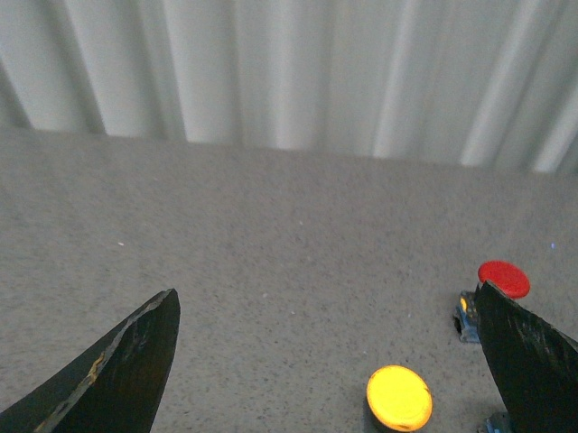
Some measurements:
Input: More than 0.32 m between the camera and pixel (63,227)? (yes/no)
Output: yes
